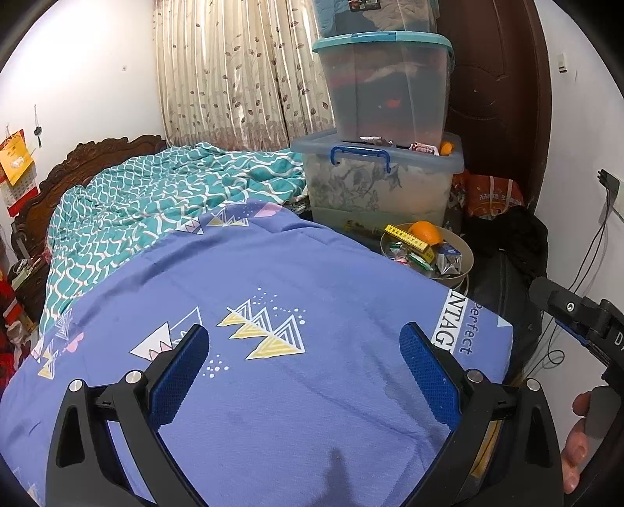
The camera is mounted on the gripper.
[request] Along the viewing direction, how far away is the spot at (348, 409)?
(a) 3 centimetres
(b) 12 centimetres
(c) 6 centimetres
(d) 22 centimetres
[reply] (d) 22 centimetres
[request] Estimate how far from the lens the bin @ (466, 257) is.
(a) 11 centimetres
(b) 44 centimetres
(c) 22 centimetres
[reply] (b) 44 centimetres
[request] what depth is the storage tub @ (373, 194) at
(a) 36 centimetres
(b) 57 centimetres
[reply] (b) 57 centimetres
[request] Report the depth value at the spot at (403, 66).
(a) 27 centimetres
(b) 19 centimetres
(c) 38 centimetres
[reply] (c) 38 centimetres
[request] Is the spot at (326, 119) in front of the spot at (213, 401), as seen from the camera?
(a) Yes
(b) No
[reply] (b) No
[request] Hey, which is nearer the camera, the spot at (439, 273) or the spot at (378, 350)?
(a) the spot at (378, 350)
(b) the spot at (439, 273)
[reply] (a) the spot at (378, 350)
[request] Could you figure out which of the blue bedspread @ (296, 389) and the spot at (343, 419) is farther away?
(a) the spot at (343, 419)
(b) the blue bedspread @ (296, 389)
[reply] (b) the blue bedspread @ (296, 389)
